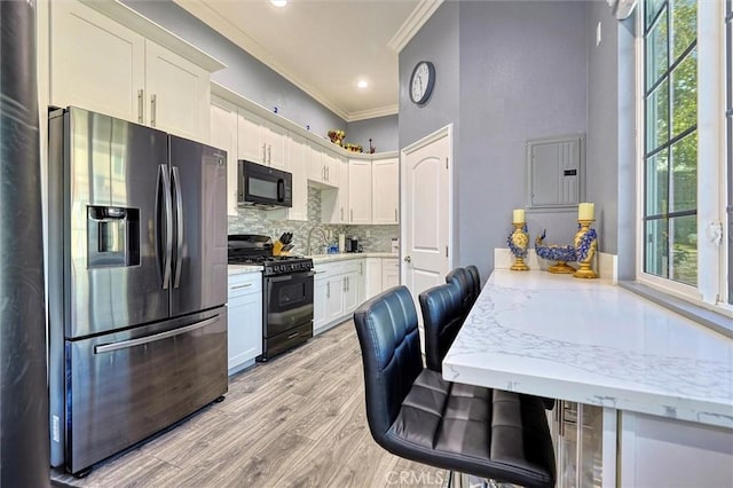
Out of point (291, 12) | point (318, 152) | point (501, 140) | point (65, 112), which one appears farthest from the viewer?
point (318, 152)

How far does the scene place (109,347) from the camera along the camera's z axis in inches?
65.2

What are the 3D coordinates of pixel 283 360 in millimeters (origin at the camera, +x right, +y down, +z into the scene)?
(-775, 1084, 3137)

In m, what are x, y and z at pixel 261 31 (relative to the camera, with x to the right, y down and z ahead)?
(-1.03, -2.10, 3.32)

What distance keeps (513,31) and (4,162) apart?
2.93m

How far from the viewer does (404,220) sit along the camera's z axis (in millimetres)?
3502

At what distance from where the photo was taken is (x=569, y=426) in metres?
0.79

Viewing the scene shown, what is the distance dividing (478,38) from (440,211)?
1359 mm

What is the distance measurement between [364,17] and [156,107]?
2065mm

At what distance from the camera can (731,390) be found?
541 millimetres

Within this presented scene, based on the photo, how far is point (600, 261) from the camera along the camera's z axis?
1994mm

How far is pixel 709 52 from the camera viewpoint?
3.53 ft

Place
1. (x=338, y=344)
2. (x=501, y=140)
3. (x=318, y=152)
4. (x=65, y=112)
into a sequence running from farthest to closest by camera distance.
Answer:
(x=318, y=152)
(x=338, y=344)
(x=501, y=140)
(x=65, y=112)

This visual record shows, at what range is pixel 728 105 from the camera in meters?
1.02

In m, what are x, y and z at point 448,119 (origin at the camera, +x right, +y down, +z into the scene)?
(0.68, -1.03, 2.78)

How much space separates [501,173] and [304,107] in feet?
9.79

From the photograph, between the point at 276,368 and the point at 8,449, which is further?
the point at 276,368

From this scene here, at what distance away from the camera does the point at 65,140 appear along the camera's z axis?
1550mm

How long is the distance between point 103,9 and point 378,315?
7.42 ft

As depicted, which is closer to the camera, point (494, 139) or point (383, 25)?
point (494, 139)

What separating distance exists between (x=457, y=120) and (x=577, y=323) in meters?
2.08

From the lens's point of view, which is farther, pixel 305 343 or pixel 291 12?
pixel 305 343

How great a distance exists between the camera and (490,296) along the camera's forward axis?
143cm
